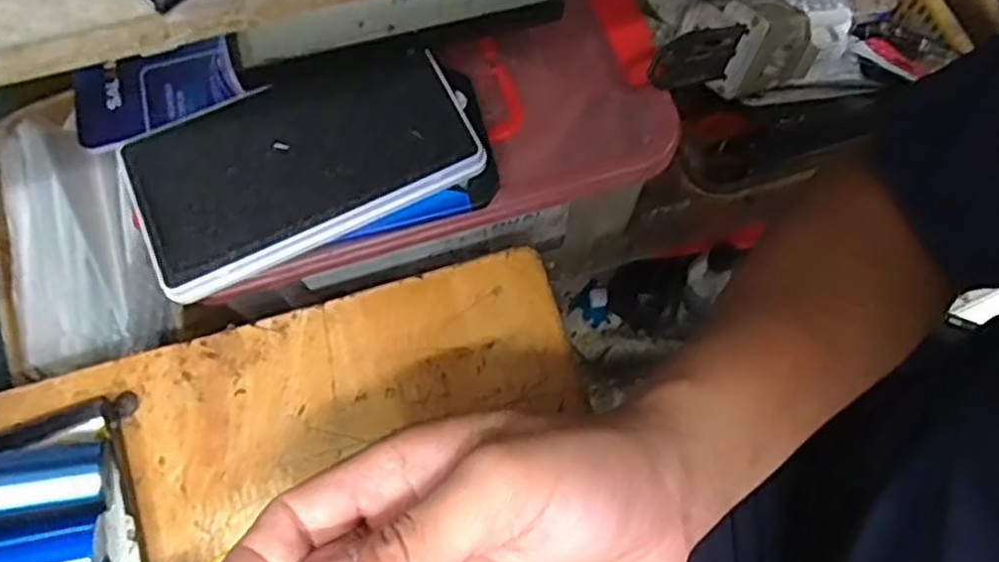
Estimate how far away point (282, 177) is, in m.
0.408
